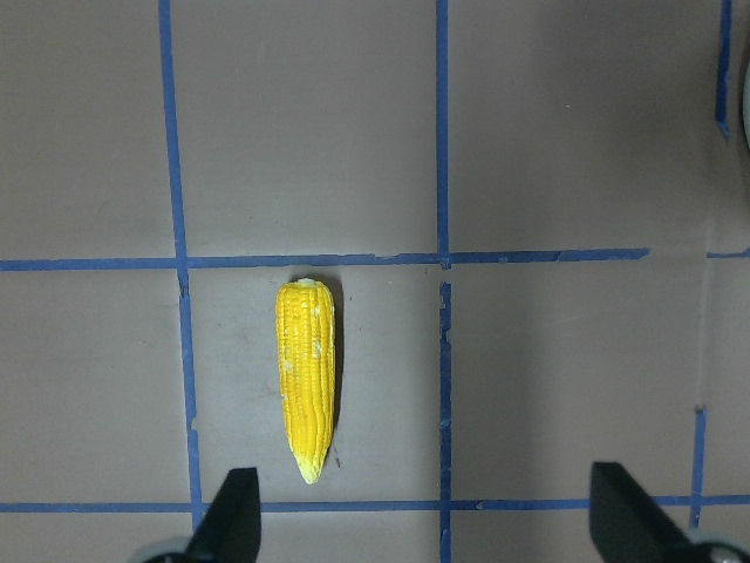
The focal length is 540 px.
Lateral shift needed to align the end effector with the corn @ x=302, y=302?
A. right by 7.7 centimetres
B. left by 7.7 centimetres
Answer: B. left by 7.7 centimetres
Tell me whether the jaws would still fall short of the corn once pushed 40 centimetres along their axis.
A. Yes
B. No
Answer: B. No
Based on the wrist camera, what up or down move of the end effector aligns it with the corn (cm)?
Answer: Up by 0.9 centimetres
